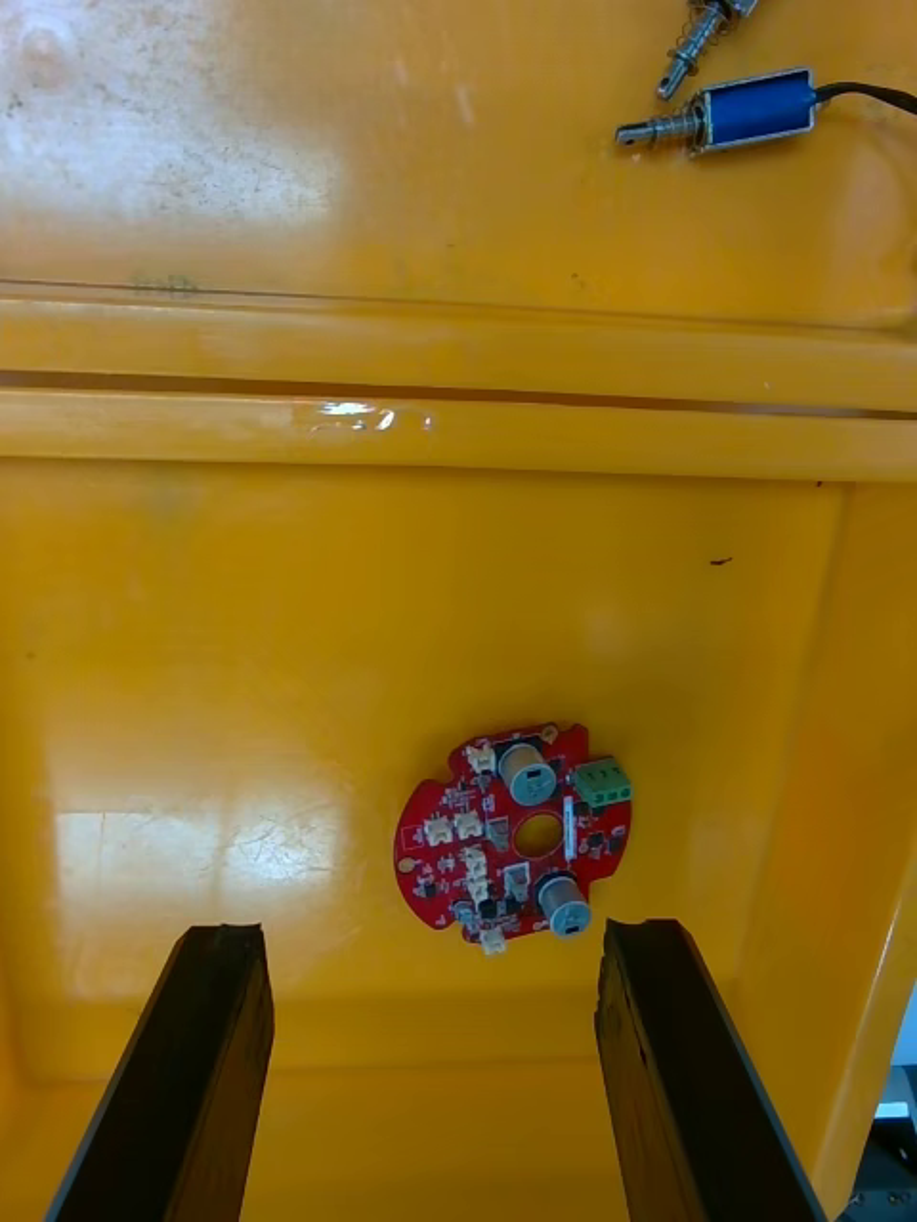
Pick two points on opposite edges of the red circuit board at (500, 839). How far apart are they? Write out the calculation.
True span: about 7.6 cm
Opposite edges: (414, 909), (576, 779)
Span in the image = sqrt((576 - 414)^2 + (909 - 779)^2) = 208 px
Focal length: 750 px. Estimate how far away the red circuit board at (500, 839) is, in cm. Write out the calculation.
Depth = focal length * true span / span in the image = 750 * 7.6 / 208 = 27.4 cm
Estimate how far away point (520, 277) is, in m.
0.219
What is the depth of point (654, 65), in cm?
20.3
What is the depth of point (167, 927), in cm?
28.4
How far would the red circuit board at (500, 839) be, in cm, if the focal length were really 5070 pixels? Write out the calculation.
Depth = focal length * true span / span in the image = 5070 * 7.6 / 208 = 185.2 cm
